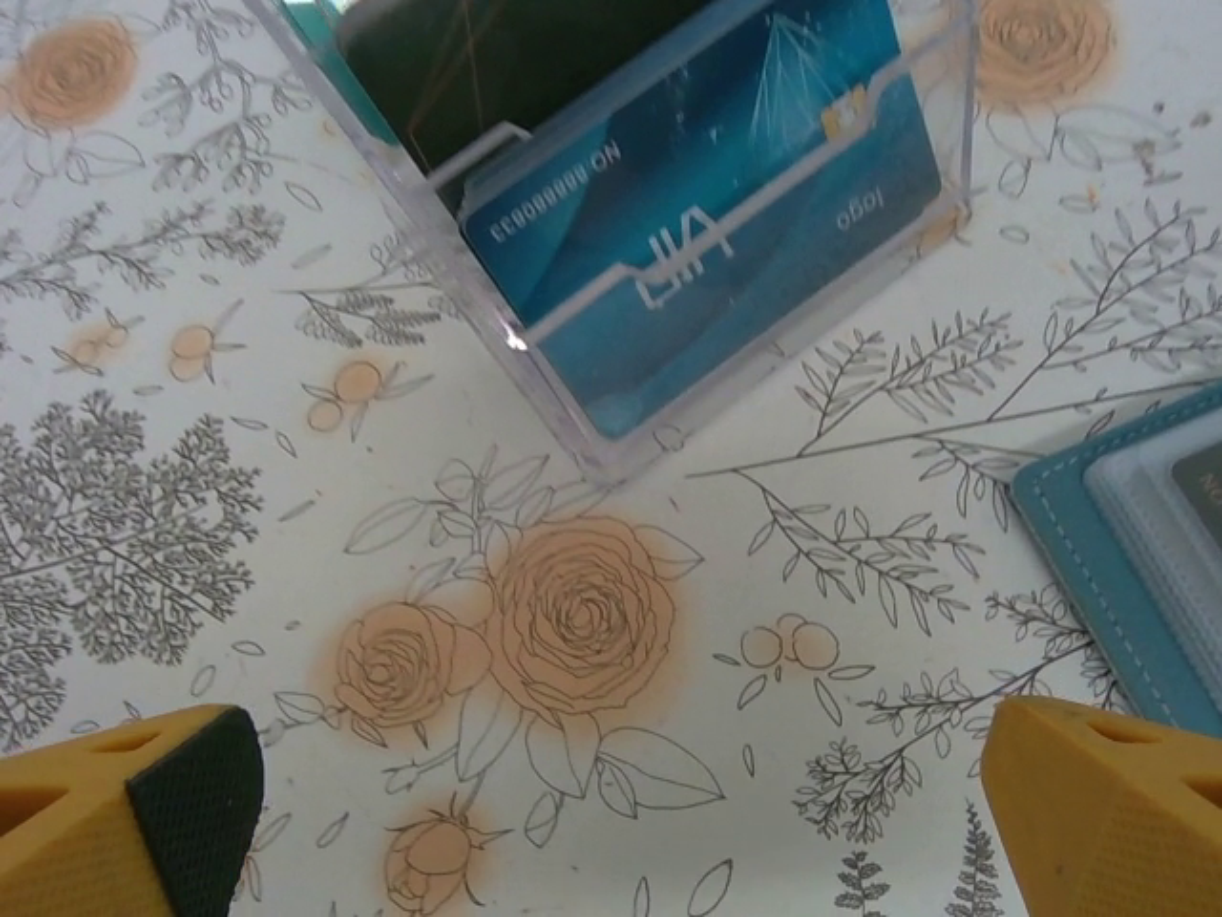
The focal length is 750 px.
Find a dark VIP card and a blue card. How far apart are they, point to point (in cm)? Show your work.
Dark VIP card: at (1198, 472), depth: about 14.8 cm
Blue card: at (646, 237), depth: about 14.0 cm
Gap in the image plane: about 11.9 cm
Depth gap = 14.8 - 14.0 = 0.8 cm
Total distance = sqrt(gap in the image plane^2 + depth gap^2) = sqrt(11.9^2 + 0.8^2) = 11.9 cm
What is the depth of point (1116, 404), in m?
0.155
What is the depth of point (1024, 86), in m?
0.177
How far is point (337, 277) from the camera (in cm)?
19.0
